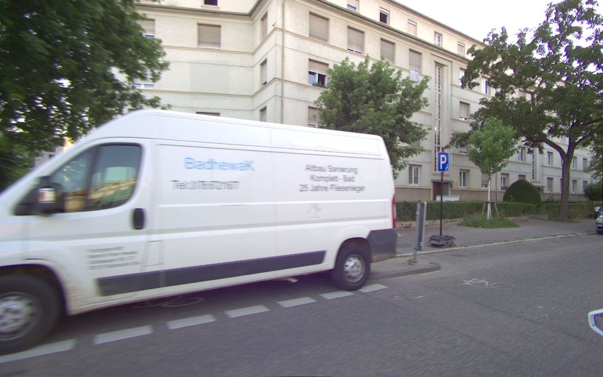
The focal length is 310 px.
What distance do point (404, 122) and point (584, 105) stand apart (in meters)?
10.6

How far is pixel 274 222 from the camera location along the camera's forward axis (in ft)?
13.7

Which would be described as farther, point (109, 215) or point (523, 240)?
point (523, 240)

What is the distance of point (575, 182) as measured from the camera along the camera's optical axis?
42.3 metres

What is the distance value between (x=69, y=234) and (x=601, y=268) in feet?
30.1

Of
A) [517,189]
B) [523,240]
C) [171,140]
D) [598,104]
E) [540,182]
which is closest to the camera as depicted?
[171,140]

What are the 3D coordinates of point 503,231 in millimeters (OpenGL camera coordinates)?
(8589, -1678, -13312)

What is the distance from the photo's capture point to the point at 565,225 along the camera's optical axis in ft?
55.0

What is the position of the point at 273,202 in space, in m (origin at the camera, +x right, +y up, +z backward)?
(-0.41, -0.15, -4.17)

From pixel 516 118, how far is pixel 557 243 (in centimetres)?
1603

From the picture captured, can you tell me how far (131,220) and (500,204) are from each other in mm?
21274

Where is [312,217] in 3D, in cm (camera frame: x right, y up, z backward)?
(13, -37, -446)

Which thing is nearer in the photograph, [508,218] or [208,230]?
[208,230]

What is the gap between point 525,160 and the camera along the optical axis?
115 feet

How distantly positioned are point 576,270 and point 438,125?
2349 cm

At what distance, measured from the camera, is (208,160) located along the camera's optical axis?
3.78 m

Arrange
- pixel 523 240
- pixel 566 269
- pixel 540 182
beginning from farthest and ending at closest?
pixel 540 182 > pixel 523 240 > pixel 566 269

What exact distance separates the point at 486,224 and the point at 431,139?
13.1 metres

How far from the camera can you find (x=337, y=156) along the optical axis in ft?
15.9

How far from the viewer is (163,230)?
3.45 meters

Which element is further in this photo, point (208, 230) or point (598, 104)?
point (598, 104)

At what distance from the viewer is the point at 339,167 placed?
15.7 ft

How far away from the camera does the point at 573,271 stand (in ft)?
20.0
